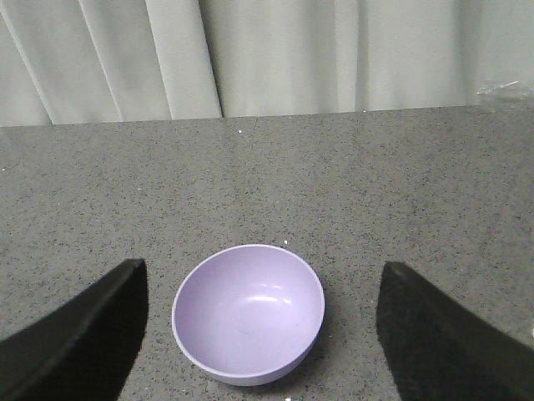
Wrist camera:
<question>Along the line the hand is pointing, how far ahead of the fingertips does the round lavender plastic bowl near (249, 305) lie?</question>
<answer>That'd be 24.0 centimeters.</answer>
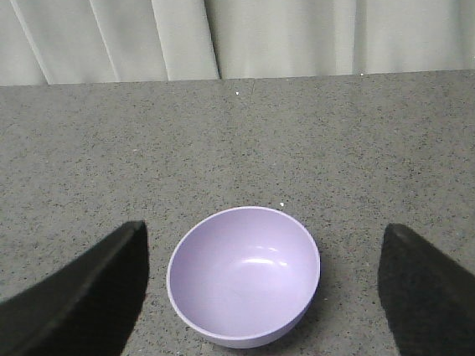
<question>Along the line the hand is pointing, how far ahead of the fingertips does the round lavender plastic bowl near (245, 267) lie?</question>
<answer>That'd be 24.0 centimeters.</answer>
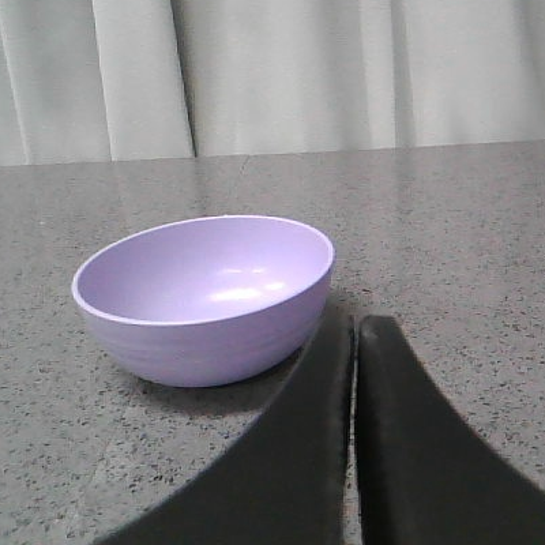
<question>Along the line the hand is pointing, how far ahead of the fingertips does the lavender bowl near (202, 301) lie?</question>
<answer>That'd be 25.2 centimeters.</answer>
